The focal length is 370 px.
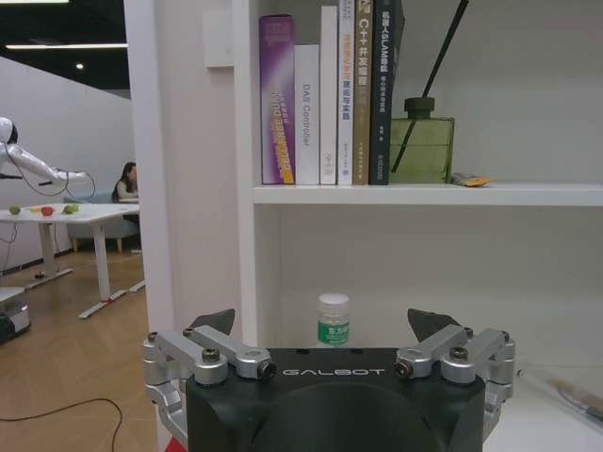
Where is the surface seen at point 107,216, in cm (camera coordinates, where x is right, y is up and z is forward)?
(-152.5, 11.8, 286.4)

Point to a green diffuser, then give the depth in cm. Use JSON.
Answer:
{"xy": [421, 145], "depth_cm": 51.0}

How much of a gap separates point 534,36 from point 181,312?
0.784 metres

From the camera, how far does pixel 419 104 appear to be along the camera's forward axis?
505 millimetres

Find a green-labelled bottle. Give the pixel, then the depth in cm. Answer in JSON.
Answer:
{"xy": [332, 319], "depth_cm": 46.3}

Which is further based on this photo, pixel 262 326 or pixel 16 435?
pixel 16 435

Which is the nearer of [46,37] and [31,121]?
[31,121]

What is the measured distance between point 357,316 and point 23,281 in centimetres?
387.6

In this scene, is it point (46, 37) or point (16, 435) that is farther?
point (46, 37)

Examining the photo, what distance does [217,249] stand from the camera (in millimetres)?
697

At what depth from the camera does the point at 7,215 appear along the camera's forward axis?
2806 millimetres

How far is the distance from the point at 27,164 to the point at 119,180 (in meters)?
2.414

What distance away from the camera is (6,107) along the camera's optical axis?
11.582ft

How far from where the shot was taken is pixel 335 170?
0.466 m

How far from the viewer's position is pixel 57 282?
346.4 centimetres

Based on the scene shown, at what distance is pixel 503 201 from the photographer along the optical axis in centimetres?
40.6

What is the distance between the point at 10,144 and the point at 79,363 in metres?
1.437

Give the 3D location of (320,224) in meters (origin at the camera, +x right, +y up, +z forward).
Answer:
(0.030, 0.012, 0.667)

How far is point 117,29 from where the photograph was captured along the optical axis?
5.292 meters
